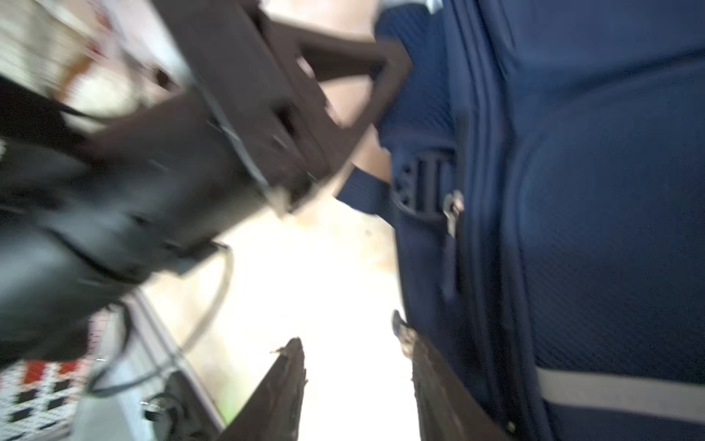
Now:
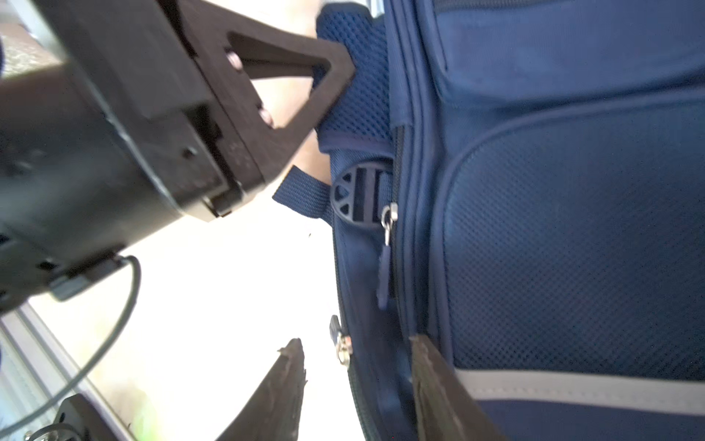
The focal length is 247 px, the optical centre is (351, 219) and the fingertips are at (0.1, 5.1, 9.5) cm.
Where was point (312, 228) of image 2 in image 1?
[371, 226]
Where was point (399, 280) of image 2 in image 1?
[466, 272]
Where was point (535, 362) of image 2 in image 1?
[633, 371]
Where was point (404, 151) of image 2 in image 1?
[468, 136]
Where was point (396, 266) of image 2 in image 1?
[463, 257]
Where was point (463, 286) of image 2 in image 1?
[544, 278]
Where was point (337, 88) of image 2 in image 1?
[396, 83]
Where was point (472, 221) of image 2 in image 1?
[553, 206]
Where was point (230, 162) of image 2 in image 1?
[305, 154]
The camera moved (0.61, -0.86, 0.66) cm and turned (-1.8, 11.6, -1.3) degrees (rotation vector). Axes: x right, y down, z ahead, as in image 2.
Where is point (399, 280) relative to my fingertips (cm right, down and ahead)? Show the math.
In image 1: (466, 272)
Lens distortion: small
Without the rotation = (466, 272) rotated by (1.8, -11.6, 1.3) degrees = (408, 262)
Shift in y = 262 - 280 = -18 px
Pixels from centre = 262 - 219 = 43 px
Depth = (focal length * move down - pixels from centre * move ahead) / shift = (247 * (-0.86) - 43 * 0.66) / (-18) = (-212.42 - 28.38) / (-18) = -240.8 / (-18) = 13.4 cm
Right of the camera ≈ 2.6 cm
Down from the camera ≈ 3.1 cm
Offset = (right, down, depth) - fingertips = (2.6, 3.1, 13.4) - (0.1, 5.1, 9.5) = (2.5, -2.0, 3.9) cm
Would the fingertips close on that exact spot? no
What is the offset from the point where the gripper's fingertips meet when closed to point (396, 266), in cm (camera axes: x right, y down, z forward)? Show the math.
In image 1: (463, 257)
Lens distortion: small
Without the rotation = (463, 257) rotated by (1.8, -11.6, 1.3) degrees = (406, 249)
Shift in y = 249 - 266 = -17 px
Pixels from centre = 249 - 219 = 30 px
Depth = (focal length * move down - pixels from centre * move ahead) / shift = (247 * (-0.86) - 30 * 0.66) / (-17) = (-212.42 - 19.8) / (-17) = -232.22 / (-17) = 13.7 cm
Right of the camera ≈ 2.5 cm
Down from the camera ≈ 2.4 cm
Offset = (right, down, depth) - fingertips = (2.5, 2.4, 13.7) - (0.1, 5.1, 9.5) = (2.4, -2.7, 4.2) cm
Would the fingertips close on that exact spot? no
